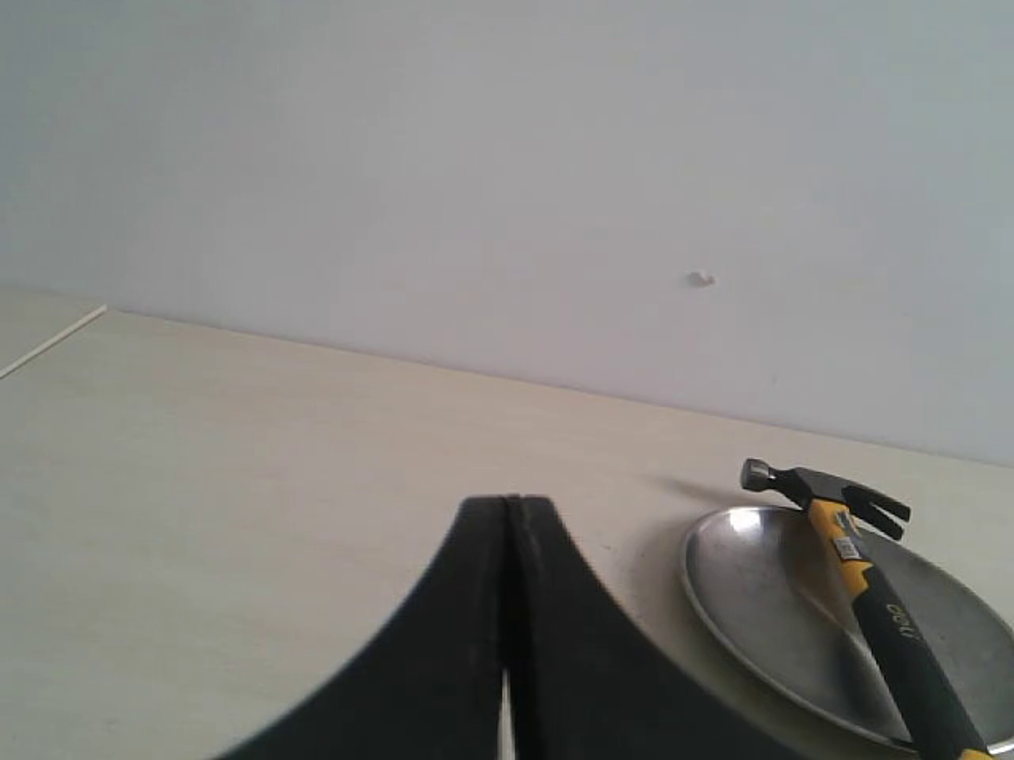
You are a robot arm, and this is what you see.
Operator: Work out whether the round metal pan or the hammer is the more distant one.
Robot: The round metal pan.
